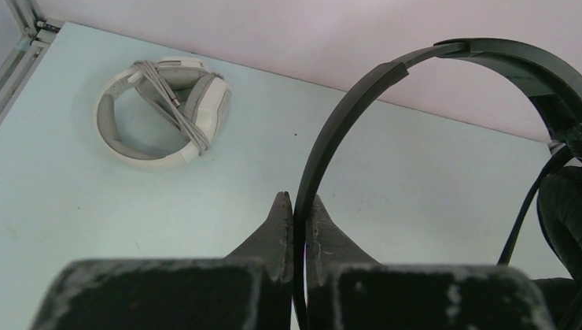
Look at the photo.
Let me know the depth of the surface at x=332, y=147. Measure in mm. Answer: 111
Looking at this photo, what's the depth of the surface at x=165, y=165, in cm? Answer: 50.6
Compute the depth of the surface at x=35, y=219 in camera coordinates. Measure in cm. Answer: 46.7
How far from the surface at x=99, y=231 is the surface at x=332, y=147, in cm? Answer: 47.1
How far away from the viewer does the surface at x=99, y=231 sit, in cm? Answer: 47.9
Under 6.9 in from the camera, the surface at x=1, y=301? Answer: no
